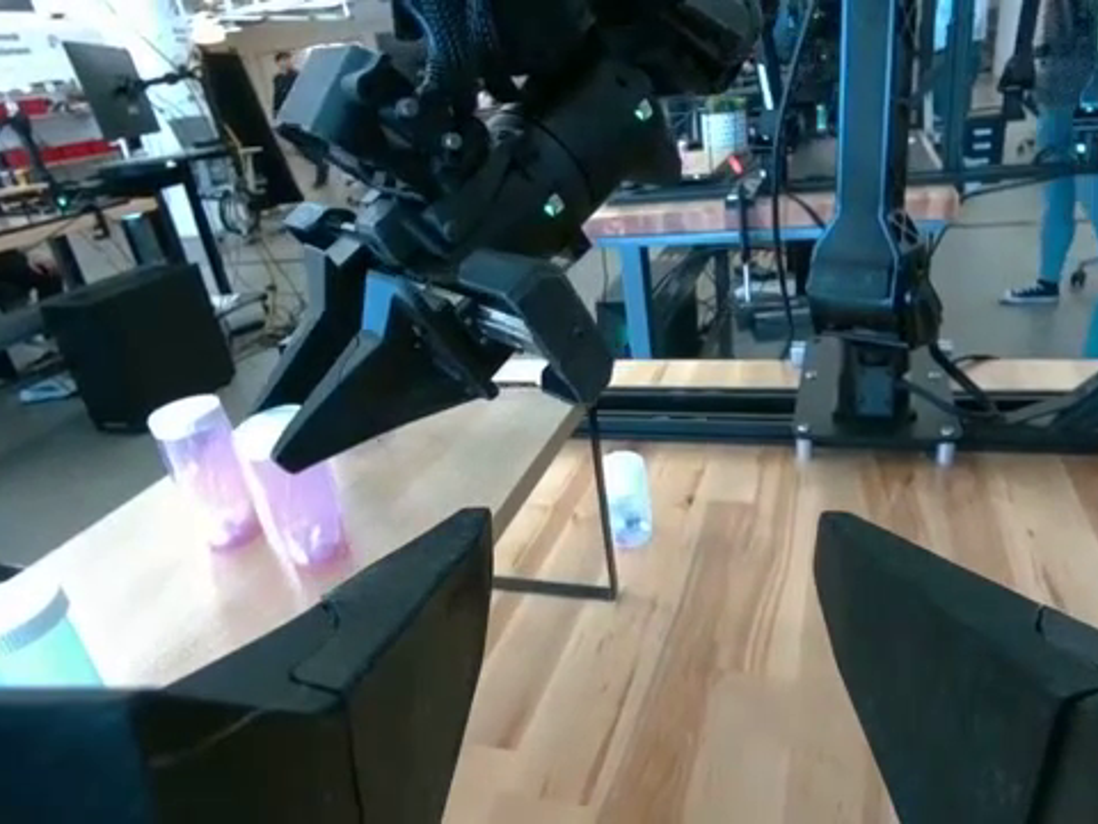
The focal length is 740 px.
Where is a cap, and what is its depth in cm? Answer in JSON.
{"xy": [14, 609], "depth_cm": 18.7}
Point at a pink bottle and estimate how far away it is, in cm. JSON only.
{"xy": [188, 422], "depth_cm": 29.8}
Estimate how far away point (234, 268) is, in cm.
438.8
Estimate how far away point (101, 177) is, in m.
3.601
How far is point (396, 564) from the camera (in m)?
0.084
